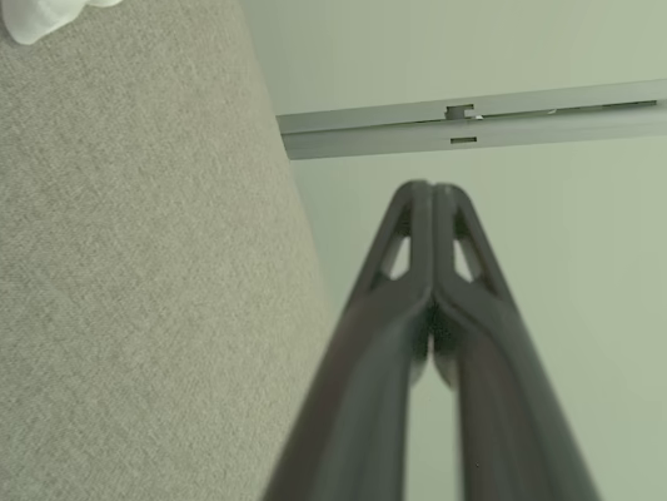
Seen from the camera, pixel (189, 9) lies at a depth of 281 mm.
Looking at pixel (149, 320) and pixel (379, 97), the camera sits closer to pixel (149, 320).
Out of pixel (657, 197) and pixel (247, 367), closest to the camera is pixel (247, 367).
Weighing pixel (204, 449) against pixel (419, 41) for camera distance, the nearer is pixel (204, 449).
